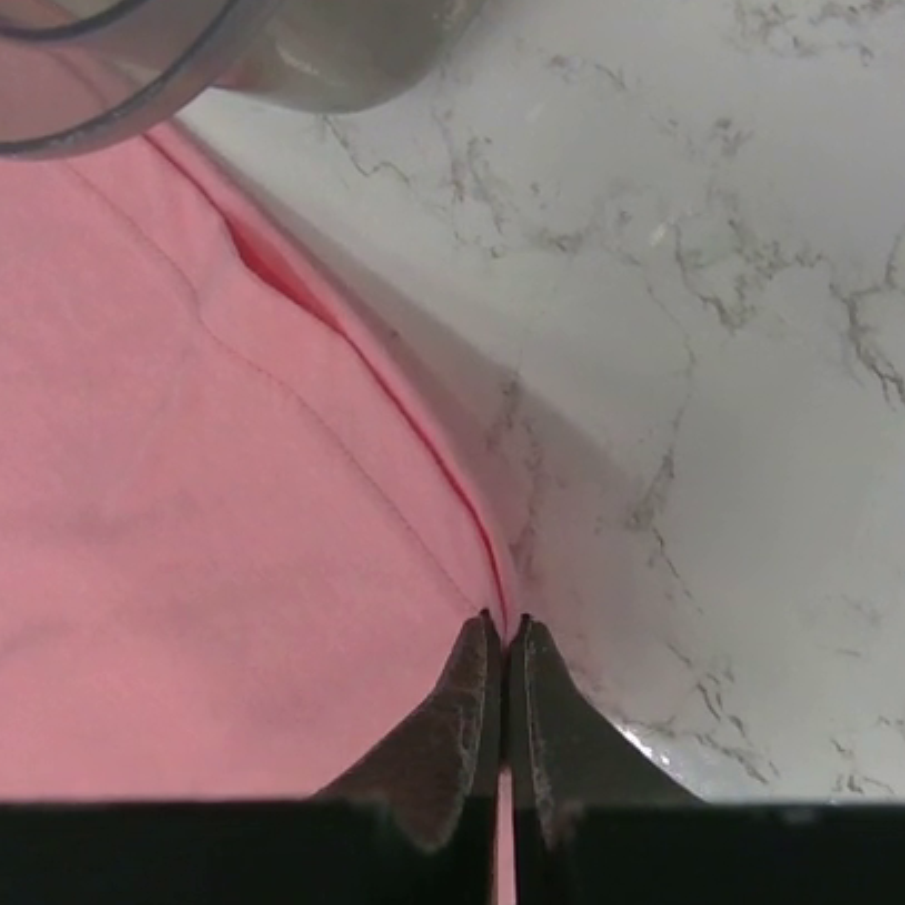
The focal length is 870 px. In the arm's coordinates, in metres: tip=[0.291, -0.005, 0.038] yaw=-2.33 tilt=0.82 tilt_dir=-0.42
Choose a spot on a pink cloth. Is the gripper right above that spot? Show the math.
Pink cloth: pixel (152, 541)
Spot straight below the gripper: (556, 610)
Offset right in the picture ≈ -0.098 m
Offset up in the picture ≈ 0.010 m
Picture right, in the arm's axes = (cos(yaw), sin(yaw)) = (cos(-2.33), sin(-2.33)) = (-0.688, -0.725)
Picture up, in the arm's axes = (-sin(yaw), cos(yaw)) = (0.725, -0.688)
Move = offset right × picture right + offset up × picture up = -0.098 × (-0.688, -0.725) + 0.010 × (0.725, -0.688) = (0.075, 0.064) m
Target = tip + move = (0.291, -0.005) + (0.075, 0.064) = (0.366, 0.059) m
Distance to move = √(0.075² + 0.064²) = 0.099 m
Lined up (within 0.02 m)? 0.099 ≥ 0.02, so no
